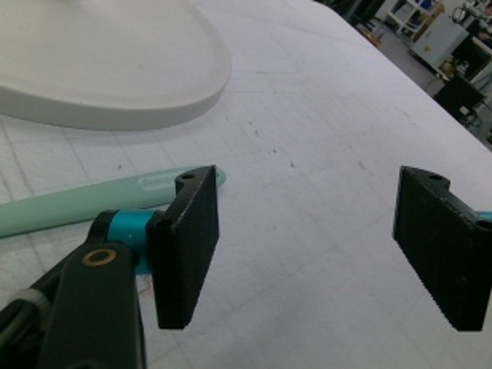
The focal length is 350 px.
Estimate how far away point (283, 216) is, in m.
0.180
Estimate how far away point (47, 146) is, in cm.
13.5
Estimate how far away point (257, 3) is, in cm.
41.8
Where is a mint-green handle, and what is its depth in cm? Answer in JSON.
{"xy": [141, 190], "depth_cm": 13.7}
